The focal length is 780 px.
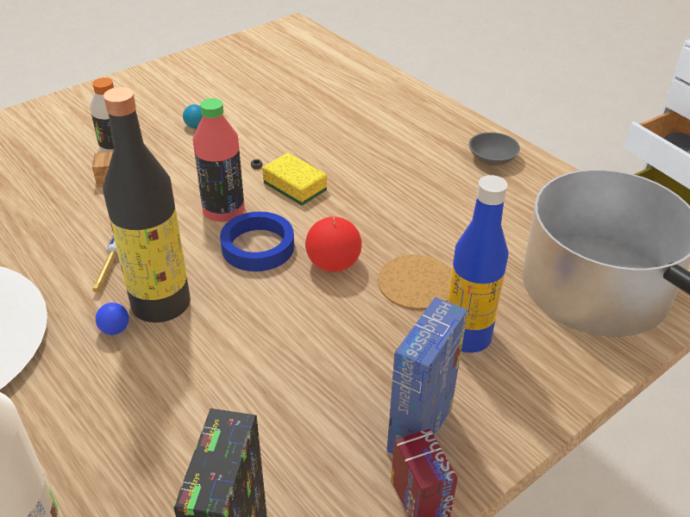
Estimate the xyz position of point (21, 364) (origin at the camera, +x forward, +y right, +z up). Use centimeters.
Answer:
(90.7, -37.6, -12.3)

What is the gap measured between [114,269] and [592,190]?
2.152ft

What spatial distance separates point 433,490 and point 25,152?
88.8 centimetres

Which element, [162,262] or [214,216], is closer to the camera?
[162,262]

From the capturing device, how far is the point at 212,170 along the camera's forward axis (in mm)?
1072

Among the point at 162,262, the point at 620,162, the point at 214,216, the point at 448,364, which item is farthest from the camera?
the point at 620,162

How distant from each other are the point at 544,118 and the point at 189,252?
1.792 metres

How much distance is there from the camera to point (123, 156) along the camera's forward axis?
0.840m

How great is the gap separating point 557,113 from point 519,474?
6.523 ft

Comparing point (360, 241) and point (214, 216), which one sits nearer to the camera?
point (360, 241)

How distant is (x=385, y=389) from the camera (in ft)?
2.967

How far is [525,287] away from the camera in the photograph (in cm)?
103.3

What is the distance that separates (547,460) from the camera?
2.745 feet

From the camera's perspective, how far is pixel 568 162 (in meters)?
2.387

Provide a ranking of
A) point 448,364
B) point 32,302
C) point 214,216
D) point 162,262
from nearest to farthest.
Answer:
point 448,364 → point 162,262 → point 32,302 → point 214,216

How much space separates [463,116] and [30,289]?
761mm

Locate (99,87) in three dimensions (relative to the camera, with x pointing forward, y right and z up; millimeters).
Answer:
(1182, -371, 259)

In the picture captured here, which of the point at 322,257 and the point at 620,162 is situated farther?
the point at 620,162

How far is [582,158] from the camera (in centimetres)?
240.6

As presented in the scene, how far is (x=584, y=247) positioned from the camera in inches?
43.00

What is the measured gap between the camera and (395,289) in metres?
1.025

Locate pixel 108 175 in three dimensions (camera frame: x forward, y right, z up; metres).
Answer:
(0.861, -0.261, 0.092)

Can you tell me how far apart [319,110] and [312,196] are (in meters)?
0.256
